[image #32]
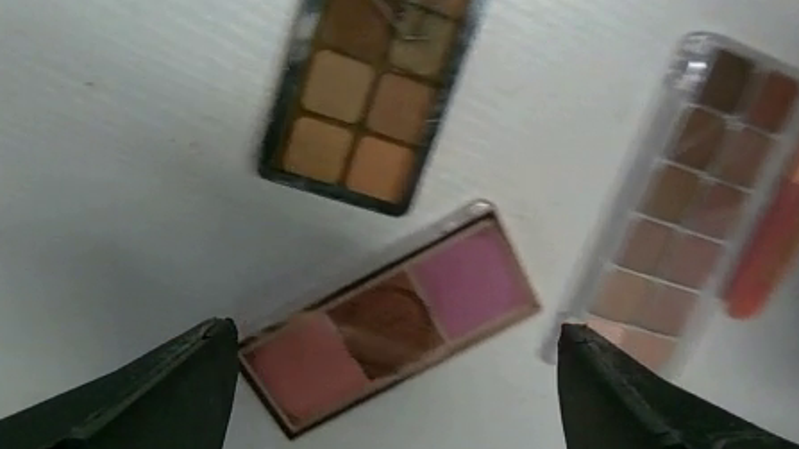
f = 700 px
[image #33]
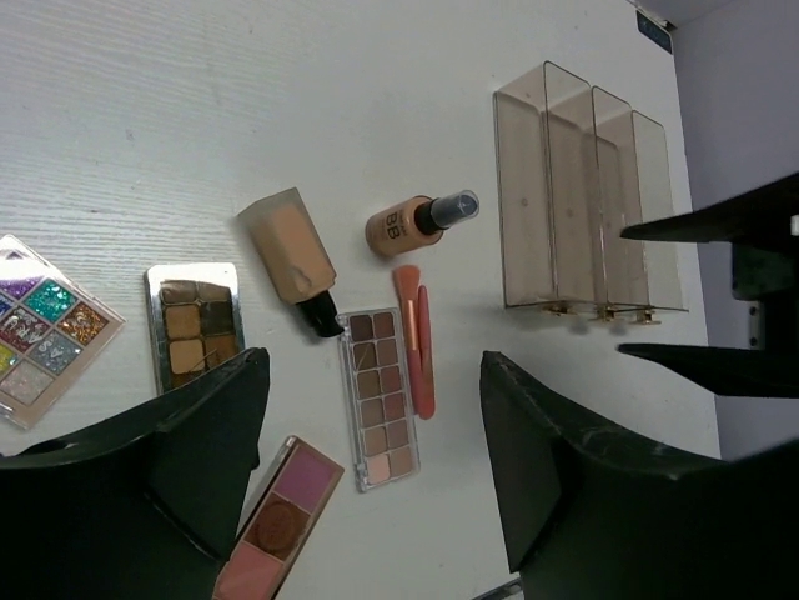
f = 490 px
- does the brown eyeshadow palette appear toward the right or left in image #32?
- right
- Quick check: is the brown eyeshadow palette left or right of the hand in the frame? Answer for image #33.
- left
